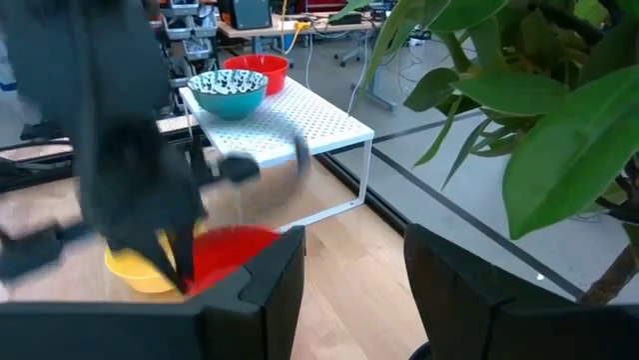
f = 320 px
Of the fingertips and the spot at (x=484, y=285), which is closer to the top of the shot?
the fingertips
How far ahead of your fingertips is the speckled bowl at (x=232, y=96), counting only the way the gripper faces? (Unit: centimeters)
36.9 cm
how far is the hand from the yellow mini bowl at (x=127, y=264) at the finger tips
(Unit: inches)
15.8 in
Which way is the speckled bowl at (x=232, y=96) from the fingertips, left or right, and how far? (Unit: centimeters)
left by 13.6 cm
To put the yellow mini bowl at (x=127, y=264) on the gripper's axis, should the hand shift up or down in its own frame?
down
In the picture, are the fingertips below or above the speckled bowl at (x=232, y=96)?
below
